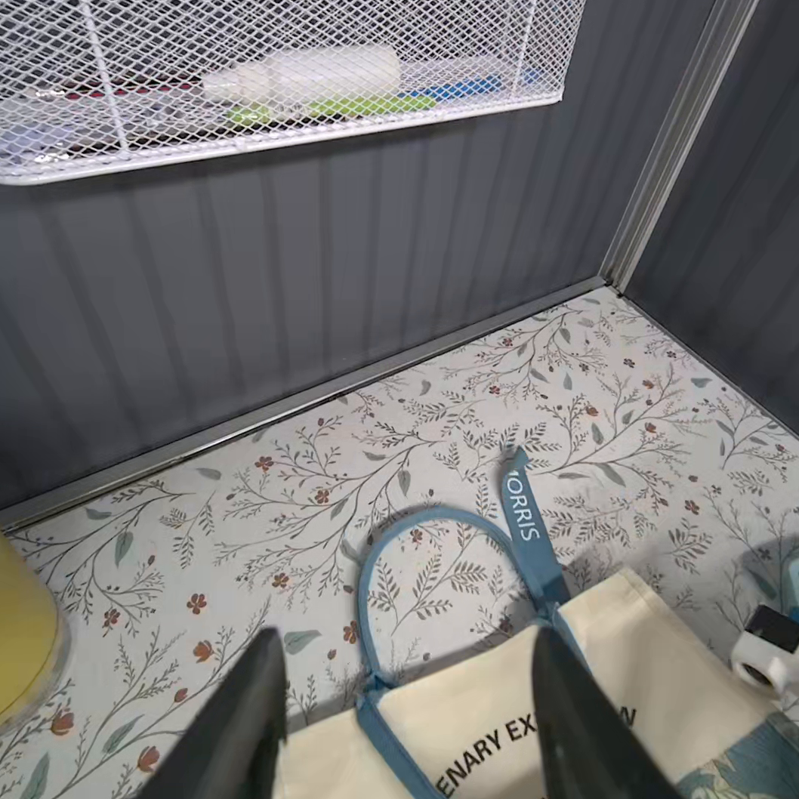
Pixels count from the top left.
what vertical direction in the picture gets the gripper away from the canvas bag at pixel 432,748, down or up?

up

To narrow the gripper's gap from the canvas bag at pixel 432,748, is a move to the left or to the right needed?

right

